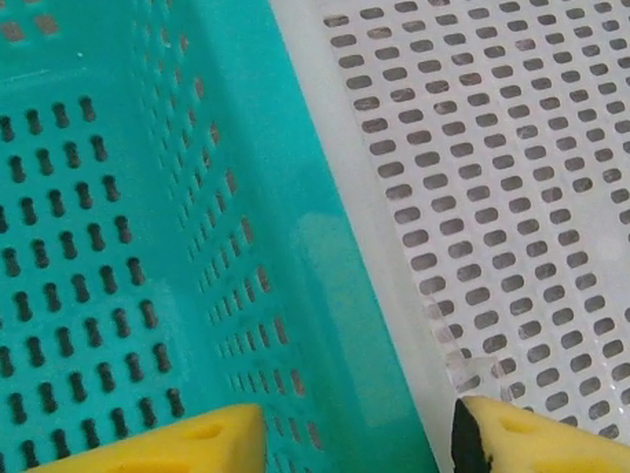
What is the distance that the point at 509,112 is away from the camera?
0.226m

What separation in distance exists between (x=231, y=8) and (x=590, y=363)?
0.191 m

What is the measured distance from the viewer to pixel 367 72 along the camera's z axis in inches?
8.50

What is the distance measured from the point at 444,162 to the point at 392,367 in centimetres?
14.0

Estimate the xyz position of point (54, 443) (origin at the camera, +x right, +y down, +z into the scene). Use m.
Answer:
(-0.083, 0.066, 0.179)

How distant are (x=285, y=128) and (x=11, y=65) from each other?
15.6 cm

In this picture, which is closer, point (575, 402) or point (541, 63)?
point (575, 402)

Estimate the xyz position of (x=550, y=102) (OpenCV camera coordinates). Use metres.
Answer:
(0.105, -0.060, 0.232)

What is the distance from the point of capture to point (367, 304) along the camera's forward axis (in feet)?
0.301

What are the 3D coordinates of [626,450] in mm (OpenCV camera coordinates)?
(41, 28, 68)

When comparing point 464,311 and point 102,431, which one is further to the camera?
point 464,311

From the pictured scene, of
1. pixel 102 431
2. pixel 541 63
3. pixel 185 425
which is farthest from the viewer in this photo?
pixel 541 63

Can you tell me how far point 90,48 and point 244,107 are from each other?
0.135 meters

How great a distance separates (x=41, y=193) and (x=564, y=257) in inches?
7.87

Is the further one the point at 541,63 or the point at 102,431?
the point at 541,63

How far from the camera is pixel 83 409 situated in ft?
0.596

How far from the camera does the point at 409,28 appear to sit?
22.7 centimetres

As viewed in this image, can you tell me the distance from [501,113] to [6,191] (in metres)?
0.191

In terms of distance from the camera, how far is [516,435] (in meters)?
0.074

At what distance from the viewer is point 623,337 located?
21.5 centimetres

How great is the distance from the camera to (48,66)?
206 millimetres

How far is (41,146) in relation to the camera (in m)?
0.198

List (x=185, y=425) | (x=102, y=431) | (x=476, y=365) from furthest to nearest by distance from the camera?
(x=476, y=365) → (x=102, y=431) → (x=185, y=425)
